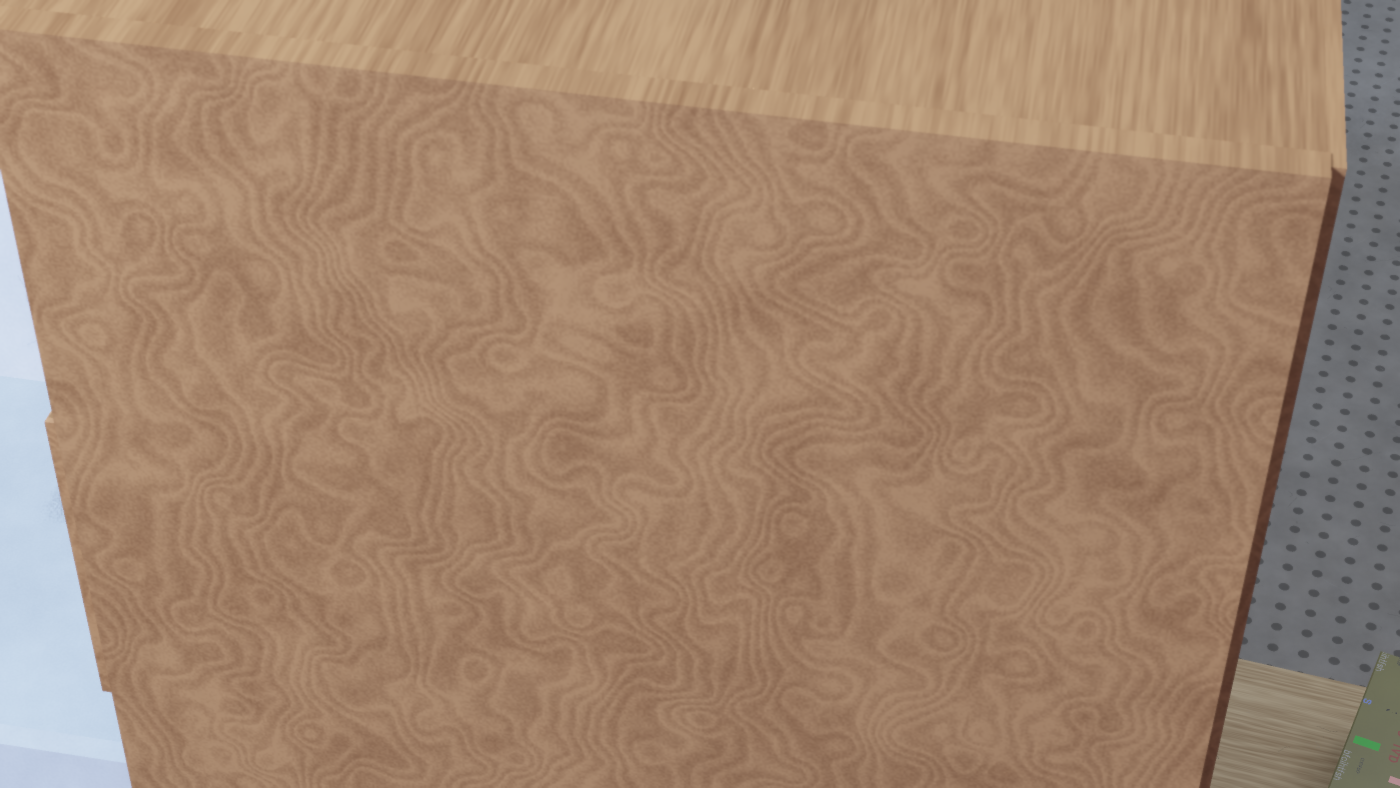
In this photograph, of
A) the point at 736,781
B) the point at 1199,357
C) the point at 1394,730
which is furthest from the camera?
the point at 1394,730

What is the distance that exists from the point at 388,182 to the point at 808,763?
0.212m

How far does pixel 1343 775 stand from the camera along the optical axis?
1.138m

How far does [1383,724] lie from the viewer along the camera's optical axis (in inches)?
45.79

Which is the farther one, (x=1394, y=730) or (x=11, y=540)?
(x=1394, y=730)

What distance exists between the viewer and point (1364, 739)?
1.155 metres

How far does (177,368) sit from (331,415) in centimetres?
4.2

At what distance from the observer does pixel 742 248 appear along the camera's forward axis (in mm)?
562

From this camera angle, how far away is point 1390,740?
3.790 feet

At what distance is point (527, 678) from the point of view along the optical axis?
67.0 centimetres

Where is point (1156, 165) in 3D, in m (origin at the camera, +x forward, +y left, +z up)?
(0.527, -0.100, 0.050)

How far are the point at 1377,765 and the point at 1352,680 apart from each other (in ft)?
4.168

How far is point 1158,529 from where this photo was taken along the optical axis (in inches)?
23.34

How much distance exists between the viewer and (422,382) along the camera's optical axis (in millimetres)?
607

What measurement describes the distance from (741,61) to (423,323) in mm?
106

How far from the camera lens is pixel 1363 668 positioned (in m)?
2.380

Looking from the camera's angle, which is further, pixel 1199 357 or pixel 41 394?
pixel 41 394

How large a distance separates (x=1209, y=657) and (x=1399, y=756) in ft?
1.896

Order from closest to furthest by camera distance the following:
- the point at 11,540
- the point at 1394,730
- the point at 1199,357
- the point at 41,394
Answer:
the point at 1199,357 < the point at 11,540 < the point at 41,394 < the point at 1394,730

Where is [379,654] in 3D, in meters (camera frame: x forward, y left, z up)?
(0.675, 0.090, -0.073)

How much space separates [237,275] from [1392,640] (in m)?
2.006

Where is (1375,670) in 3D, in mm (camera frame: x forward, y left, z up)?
(1191, -335, -137)
